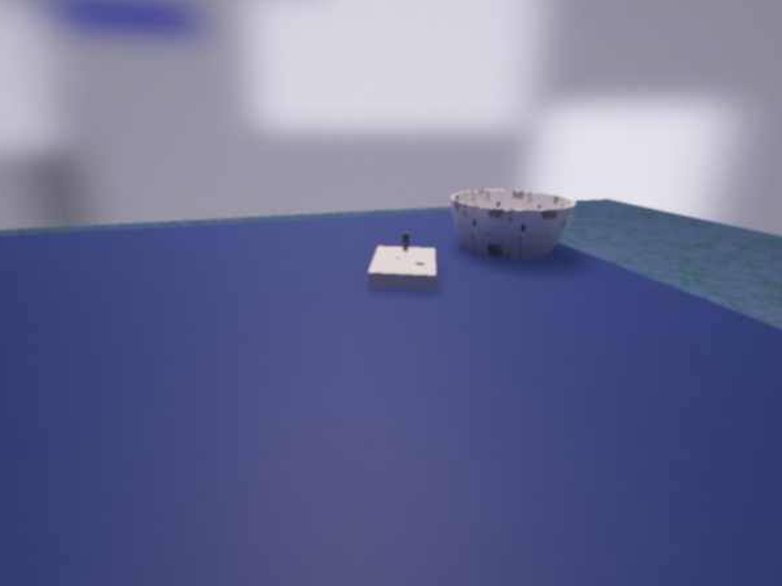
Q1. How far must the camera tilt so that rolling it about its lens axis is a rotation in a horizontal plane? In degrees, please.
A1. 68

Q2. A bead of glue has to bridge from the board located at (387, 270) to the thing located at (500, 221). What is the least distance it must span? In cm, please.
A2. 6

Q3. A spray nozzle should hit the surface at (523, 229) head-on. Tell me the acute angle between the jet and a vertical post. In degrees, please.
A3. 77

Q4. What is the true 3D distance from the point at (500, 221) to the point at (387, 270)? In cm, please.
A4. 16

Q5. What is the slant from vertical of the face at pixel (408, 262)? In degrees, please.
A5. 90

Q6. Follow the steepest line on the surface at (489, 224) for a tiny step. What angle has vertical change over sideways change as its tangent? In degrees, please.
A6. 79

